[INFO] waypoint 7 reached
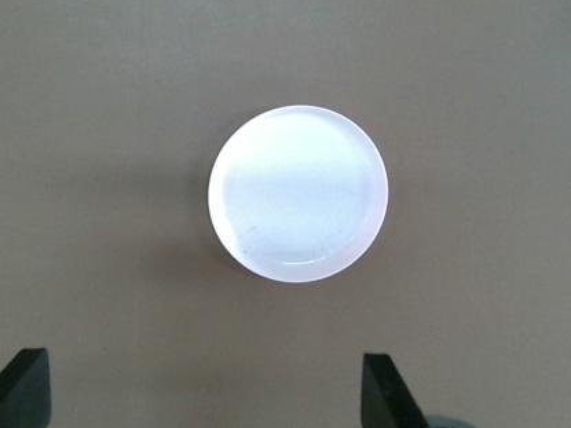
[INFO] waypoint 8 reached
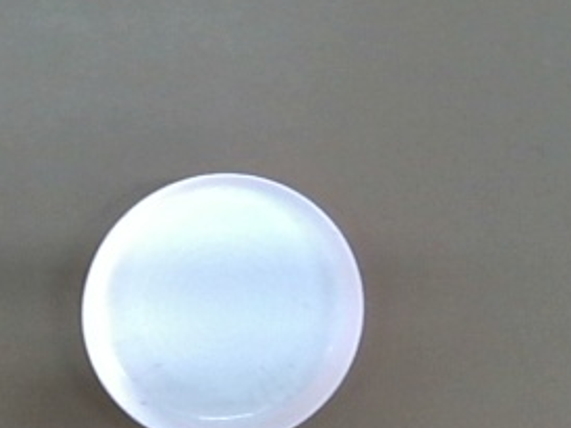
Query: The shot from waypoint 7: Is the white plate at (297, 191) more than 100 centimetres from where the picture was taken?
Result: no
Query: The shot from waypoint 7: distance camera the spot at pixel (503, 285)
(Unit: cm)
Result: 62.1 centimetres
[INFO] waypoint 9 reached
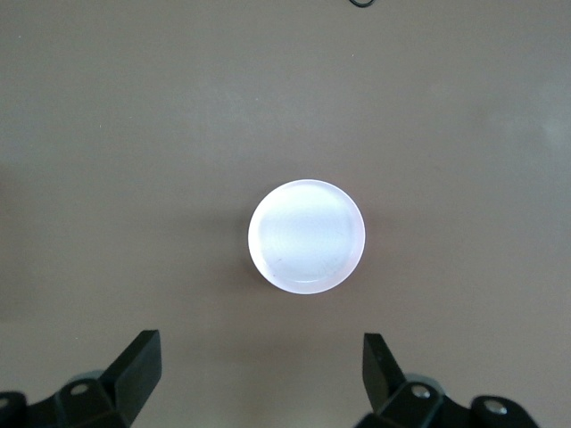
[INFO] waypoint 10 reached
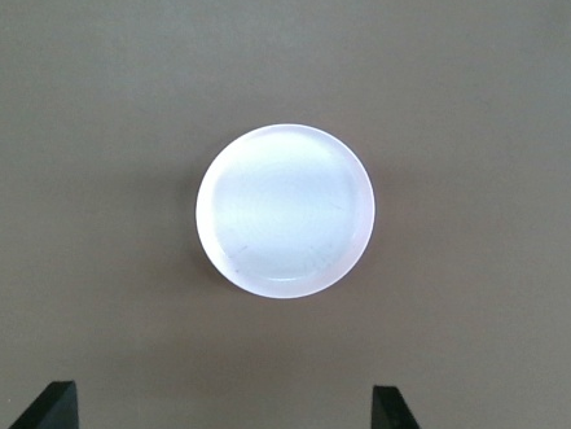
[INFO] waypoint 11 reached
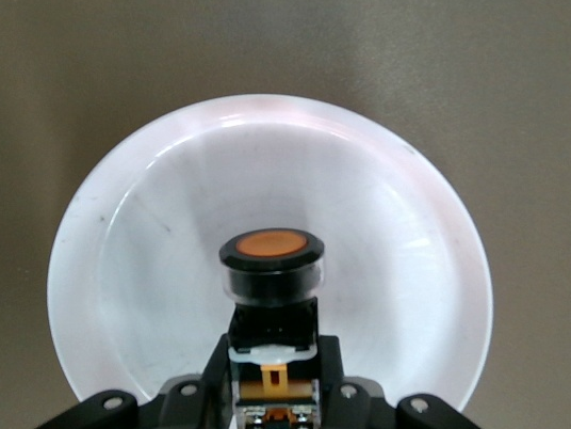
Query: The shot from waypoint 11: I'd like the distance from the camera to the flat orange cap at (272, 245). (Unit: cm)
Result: 14.1 centimetres
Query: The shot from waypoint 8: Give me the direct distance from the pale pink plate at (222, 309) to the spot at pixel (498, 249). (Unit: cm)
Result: 19.5 centimetres
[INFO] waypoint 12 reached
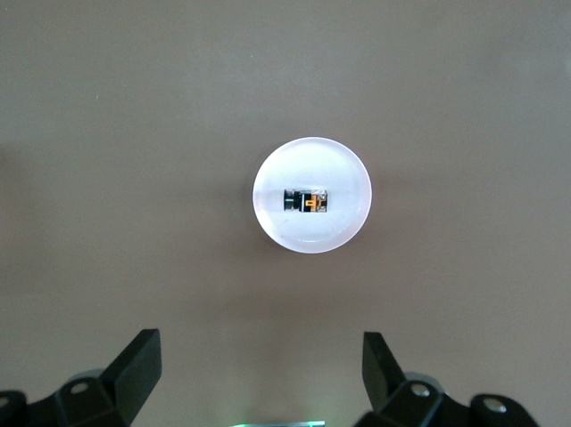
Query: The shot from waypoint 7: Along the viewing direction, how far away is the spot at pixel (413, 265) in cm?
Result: 60.3 centimetres
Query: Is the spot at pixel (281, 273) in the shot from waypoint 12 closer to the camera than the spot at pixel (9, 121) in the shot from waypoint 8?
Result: no
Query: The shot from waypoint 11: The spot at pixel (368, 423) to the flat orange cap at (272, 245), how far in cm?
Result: 6.2 centimetres
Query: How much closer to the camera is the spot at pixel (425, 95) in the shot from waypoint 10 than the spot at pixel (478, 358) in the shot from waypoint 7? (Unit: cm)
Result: 11.3 centimetres
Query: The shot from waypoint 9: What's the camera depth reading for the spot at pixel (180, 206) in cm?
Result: 54.7 centimetres
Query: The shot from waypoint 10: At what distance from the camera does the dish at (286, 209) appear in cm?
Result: 53.5 centimetres
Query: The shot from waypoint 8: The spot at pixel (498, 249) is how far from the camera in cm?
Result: 58.2 centimetres
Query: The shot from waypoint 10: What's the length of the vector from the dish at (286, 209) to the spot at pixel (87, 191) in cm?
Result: 21.0 centimetres
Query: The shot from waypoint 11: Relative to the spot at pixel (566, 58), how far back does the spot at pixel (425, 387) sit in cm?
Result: 2.7 centimetres
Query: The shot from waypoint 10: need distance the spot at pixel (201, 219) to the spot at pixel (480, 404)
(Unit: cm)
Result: 40.7 centimetres
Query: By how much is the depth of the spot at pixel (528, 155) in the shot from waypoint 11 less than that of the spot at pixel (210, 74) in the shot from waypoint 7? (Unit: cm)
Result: 36.0 centimetres
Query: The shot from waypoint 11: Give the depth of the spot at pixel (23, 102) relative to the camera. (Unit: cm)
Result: 17.8 centimetres
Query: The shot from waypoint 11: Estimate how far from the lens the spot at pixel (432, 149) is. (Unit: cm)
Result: 17.0 centimetres
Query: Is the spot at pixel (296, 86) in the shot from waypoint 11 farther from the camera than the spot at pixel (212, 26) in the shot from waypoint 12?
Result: no
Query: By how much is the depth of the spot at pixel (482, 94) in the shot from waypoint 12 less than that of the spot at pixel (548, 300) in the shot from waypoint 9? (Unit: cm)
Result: 8.2 centimetres
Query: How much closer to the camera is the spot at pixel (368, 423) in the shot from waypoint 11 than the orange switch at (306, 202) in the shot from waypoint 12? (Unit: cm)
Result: 42.5 centimetres
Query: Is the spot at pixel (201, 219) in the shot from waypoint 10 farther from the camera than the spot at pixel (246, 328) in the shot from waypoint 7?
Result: no
